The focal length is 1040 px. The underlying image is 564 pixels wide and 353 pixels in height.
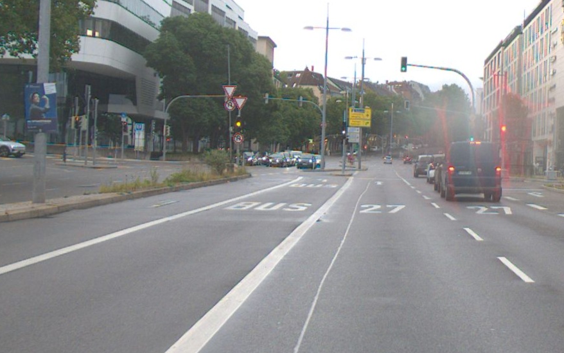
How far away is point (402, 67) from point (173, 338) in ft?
206

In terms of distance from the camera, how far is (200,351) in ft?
27.6

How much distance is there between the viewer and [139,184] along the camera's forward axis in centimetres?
3896

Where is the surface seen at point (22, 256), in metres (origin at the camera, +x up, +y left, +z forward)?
(-1.09, 3.70, 15.52)

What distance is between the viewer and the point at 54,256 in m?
15.7

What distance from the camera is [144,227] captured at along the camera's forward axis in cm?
2097

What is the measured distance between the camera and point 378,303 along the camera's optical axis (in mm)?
11011

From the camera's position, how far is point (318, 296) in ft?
37.9

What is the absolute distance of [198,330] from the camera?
9427 millimetres

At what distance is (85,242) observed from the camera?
57.5 ft

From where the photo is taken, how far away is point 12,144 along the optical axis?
82601mm

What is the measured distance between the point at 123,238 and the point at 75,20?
4580 centimetres

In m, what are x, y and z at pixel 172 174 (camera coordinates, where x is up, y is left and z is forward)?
(0.10, 4.69, 45.98)

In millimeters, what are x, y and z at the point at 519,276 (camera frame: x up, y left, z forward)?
(-1248, -3092, 13319)

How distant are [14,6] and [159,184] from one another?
18629 mm
